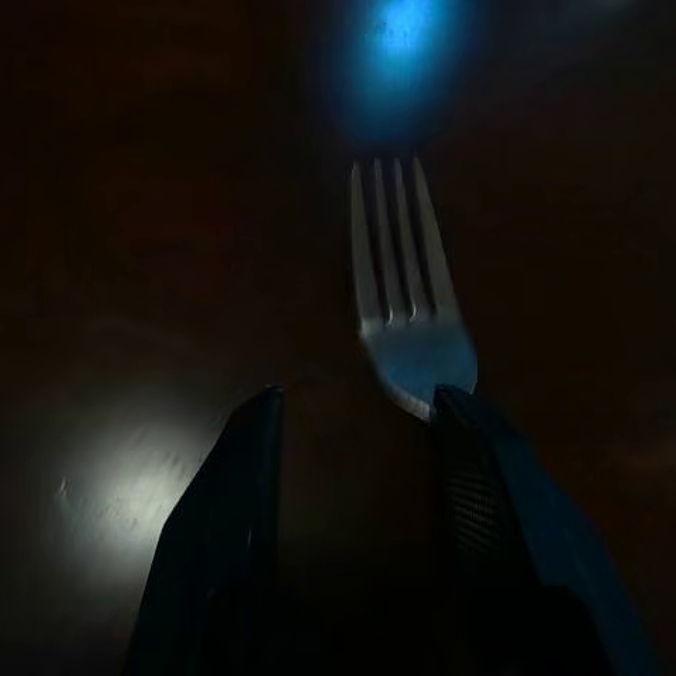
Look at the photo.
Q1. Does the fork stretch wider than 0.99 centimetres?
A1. yes

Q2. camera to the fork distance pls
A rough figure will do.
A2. approx. 12 centimetres

